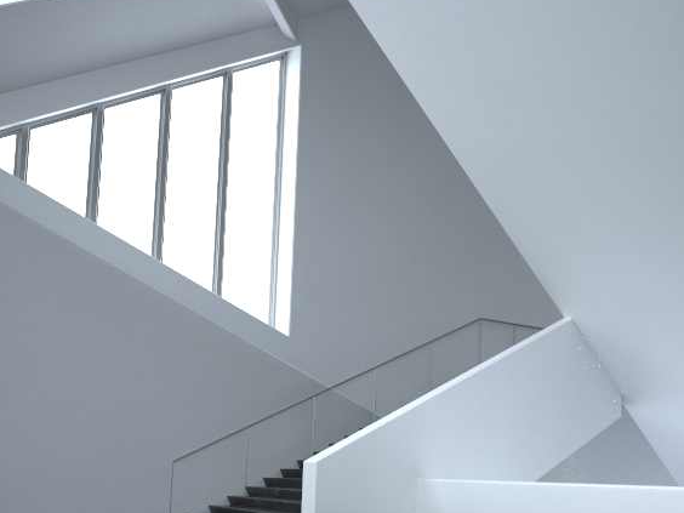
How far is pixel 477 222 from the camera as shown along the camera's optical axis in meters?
24.4

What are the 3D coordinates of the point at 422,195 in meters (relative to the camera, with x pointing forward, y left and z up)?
(23.49, -1.76, 1.32)

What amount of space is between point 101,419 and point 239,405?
8.85 feet

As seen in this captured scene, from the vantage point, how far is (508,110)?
13.2 m

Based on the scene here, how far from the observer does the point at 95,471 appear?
711 inches

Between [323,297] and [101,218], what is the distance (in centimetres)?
456

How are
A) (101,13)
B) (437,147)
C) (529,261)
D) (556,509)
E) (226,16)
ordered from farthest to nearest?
(437,147)
(226,16)
(101,13)
(529,261)
(556,509)

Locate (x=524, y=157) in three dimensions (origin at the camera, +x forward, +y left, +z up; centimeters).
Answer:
(1384, -235, 128)

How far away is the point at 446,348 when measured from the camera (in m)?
23.3

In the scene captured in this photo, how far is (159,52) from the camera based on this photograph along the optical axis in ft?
65.3

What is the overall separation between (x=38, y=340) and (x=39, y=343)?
0.06m

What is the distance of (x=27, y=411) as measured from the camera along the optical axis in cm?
1753

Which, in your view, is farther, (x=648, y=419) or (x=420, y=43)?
(x=648, y=419)

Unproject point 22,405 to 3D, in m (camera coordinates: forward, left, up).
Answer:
(17.49, 5.04, -2.38)

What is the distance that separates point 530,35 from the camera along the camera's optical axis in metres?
11.4

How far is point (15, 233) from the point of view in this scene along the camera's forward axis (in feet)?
58.5

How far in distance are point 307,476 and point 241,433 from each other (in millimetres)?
7310

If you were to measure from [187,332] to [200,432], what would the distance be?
1792 millimetres

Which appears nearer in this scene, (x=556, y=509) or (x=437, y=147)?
(x=556, y=509)

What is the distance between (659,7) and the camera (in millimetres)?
9359

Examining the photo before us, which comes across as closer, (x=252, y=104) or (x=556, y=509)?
(x=556, y=509)

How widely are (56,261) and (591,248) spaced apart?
8.89m

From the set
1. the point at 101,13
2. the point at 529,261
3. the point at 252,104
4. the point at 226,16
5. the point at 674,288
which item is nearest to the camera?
the point at 674,288
